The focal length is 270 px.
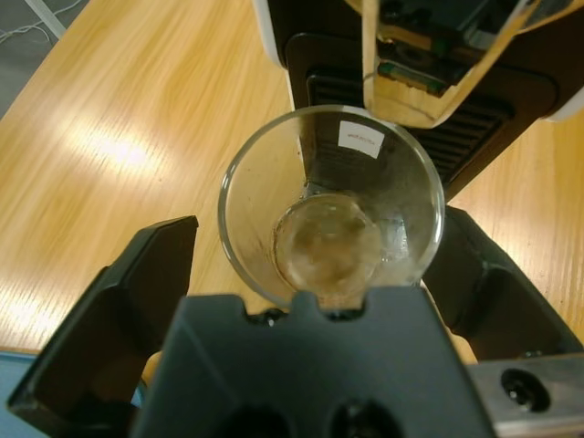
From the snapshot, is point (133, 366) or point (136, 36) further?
point (136, 36)

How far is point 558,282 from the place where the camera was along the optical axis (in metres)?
0.173

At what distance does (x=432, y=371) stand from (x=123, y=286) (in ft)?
0.243

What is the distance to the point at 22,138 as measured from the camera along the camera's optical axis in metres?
0.248

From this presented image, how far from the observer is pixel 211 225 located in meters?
0.206

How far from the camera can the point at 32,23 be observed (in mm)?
1518

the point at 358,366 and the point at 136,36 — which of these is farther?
the point at 136,36

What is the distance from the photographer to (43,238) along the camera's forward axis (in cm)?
21.5

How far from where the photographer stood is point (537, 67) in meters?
0.070

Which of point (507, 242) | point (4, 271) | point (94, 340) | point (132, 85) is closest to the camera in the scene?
point (94, 340)

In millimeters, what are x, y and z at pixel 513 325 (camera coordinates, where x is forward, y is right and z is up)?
(69, 55, -23)

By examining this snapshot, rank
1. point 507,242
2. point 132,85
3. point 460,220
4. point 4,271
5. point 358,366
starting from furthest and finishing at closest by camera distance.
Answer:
point 132,85 > point 4,271 > point 507,242 > point 460,220 > point 358,366

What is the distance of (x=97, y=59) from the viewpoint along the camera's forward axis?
26.9cm

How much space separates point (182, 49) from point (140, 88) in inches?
2.21

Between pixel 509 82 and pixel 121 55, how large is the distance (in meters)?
0.334

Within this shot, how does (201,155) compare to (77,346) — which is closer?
(77,346)

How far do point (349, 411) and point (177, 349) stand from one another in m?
0.031

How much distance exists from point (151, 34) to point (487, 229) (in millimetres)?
356

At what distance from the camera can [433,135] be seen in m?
0.105

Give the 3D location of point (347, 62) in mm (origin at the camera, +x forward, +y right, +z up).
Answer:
(89, 16, 57)

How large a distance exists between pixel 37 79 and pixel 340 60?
0.352m

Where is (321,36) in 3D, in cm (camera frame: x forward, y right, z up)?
(8.4, 0.7, 6.2)

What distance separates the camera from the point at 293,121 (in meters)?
0.099
